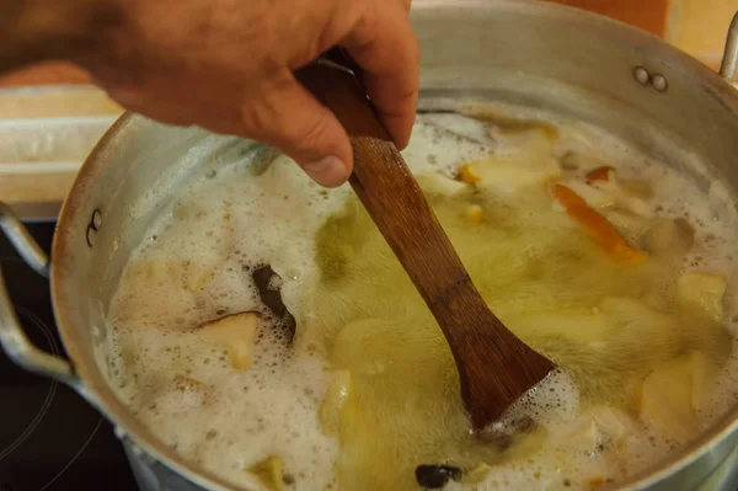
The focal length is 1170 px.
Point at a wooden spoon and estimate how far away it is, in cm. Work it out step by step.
Pixel: (426, 250)
Endpoints: (319, 62), (511, 401)
Size in pixels = sqrt((511 - 319)^2 + (401 - 62)^2) = 390 px
True size ≈ 20.3 cm
Depth = focal length * true size / size in pixels = 1170 * 20.3 / 390 = 60.9 cm
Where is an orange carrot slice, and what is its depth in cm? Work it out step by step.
Pixel: (598, 227)
Endpoints: (554, 186), (637, 262)
Size in pixels = sqrt((637 - 554)^2 + (262 - 186)^2) = 113 px
True size ≈ 6.9 cm
Depth = focal length * true size / size in pixels = 1170 * 6.9 / 113 = 71.4 cm
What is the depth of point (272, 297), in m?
0.68
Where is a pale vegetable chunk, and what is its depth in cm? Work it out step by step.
Pixel: (677, 395)
Endpoints: (661, 431), (696, 352)
Size in pixels = sqrt((696 - 661)^2 + (431 - 352)^2) = 86 px
True size ≈ 4.6 cm
Depth = focal length * true size / size in pixels = 1170 * 4.6 / 86 = 62.6 cm
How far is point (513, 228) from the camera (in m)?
0.72
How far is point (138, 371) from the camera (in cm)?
64.2
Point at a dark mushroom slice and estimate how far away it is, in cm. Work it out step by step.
Pixel: (274, 299)
Endpoints: (260, 266), (292, 341)
Size in pixels = sqrt((292 - 260)^2 + (341 - 266)^2) = 82 px
True size ≈ 4.8 cm
Depth = focal length * true size / size in pixels = 1170 * 4.8 / 82 = 68.5 cm
